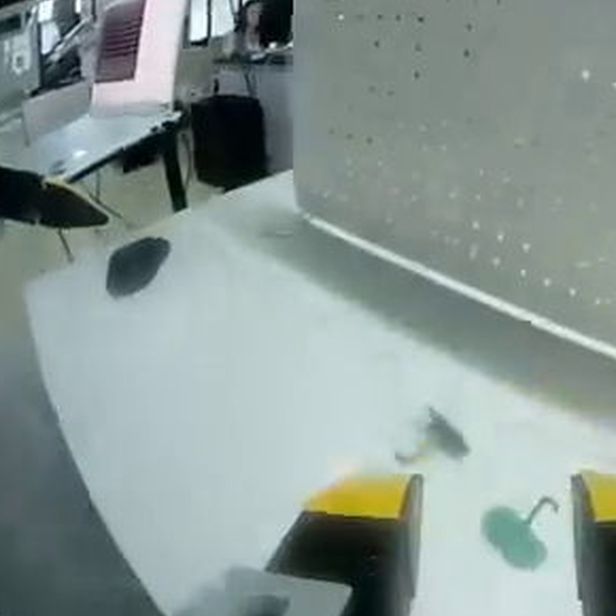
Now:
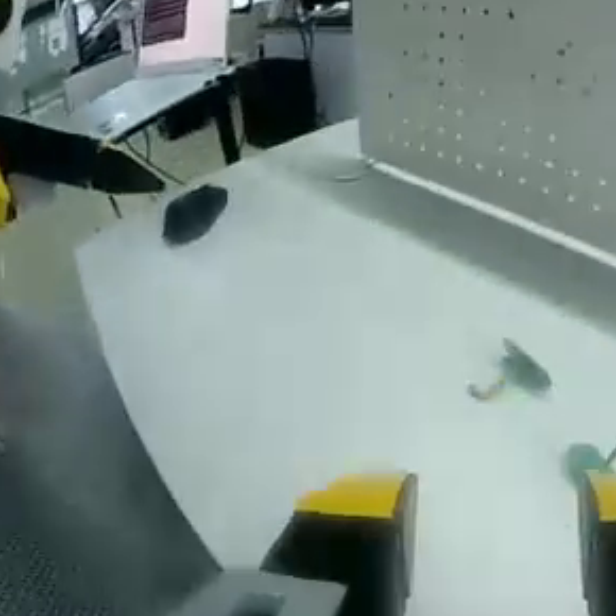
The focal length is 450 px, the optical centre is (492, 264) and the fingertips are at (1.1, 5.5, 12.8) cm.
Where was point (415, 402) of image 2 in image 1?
[340, 465]
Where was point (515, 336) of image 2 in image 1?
[437, 402]
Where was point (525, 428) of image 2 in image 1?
[445, 492]
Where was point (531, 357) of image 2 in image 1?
[452, 422]
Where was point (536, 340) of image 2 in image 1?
[456, 406]
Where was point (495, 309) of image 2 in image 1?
[419, 373]
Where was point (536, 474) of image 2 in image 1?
[456, 537]
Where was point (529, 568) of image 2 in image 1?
out of view
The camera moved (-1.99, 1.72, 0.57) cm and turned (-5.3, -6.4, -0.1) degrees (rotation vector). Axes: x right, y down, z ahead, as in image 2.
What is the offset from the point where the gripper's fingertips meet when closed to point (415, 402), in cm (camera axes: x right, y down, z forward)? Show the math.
Match in image 1: (340, 465)
Lens distortion: too large to triangulate
Estimated depth: about 27.1 cm
Right of the camera: about -4.8 cm
Down from the camera: about 8.7 cm
From the fingertips = (right, down, depth) - fingertips = (-4.8, 8.7, 27.1) - (1.1, 5.5, 12.8) = (-5.9, 3.2, 14.3) cm
If I closed now, would that point be between the fingertips? no
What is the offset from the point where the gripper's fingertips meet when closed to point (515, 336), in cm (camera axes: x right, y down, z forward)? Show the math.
Match in image 1: (437, 402)
Lens distortion: small
With the camera's turn undone = (437, 402) rotated by (5.3, 6.4, 0.1) degrees = (488, 357)
Parallax in x = 488 - 515 = -27 px
Pixels from centre = 488 - 492 = -4 px
Depth = (focal length * move right - pixels from centre * move ahead) / parallax = (450 * (-1.99) - (-4) * 0.57) / (-27) = (-895.5 - (-2.28)) / (-27) = -893.22 / (-27) = 33.1 cm
Right of the camera = (x - centre x) * depth / focal length = (515 - 492) * 33.1 / 450 = 1.7 cm
Down from the camera = (y - centre y) * depth / focal length = (336 - 264) * 33.1 / 450 = 5.3 cm
From the fingertips = (right, down, depth) - fingertips = (1.7, 5.3, 33.1) - (1.1, 5.5, 12.8) = (0.6, -0.2, 20.3) cm
If I closed now, would that point be between the fingertips? no
